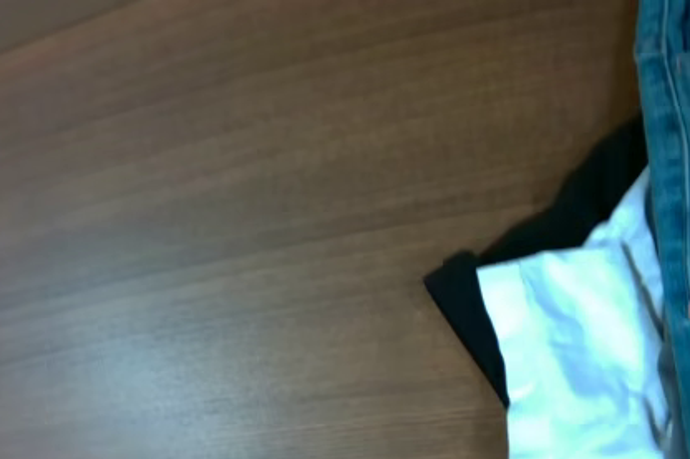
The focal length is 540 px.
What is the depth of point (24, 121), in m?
0.43
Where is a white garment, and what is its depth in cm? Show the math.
Pixel: (571, 299)
Edges: (509, 390), (657, 372)
Apparent size = sqrt((657 - 509)**2 + (390 - 372)**2) = 149 px
Physical size ~ 7.1 cm
Distance = focal length * physical size / apparent size = 540 * 7.1 / 149 = 25.7 cm
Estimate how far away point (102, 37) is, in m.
0.43
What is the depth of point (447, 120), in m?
0.33
